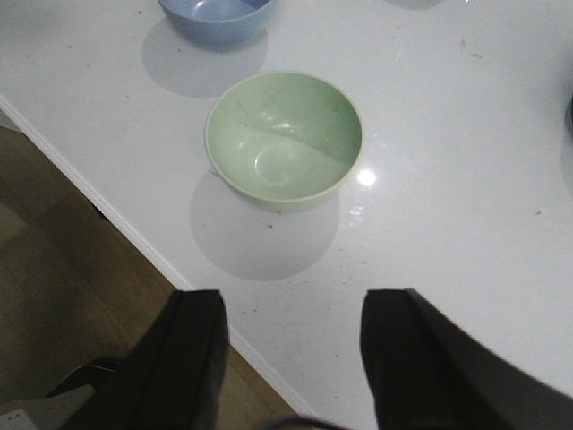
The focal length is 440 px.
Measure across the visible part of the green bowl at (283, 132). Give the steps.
True size ≈ 12.5 cm
Edges: (221, 96), (344, 178)
Size in the image = √((344 − 221)² + (178 − 96)²) = 148 px
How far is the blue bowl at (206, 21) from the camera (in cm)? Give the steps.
True size ≈ 9.5 cm
Edges: (172, 22), (265, 22)
Size in the image = 265 − 172 = 93 px
Distance from the camera = focal length × true size ÷ size in the image = 440 × 9.5 ÷ 93 = 44.9 cm
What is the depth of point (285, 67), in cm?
48.1
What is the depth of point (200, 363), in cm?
8.5
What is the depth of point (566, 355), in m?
0.348
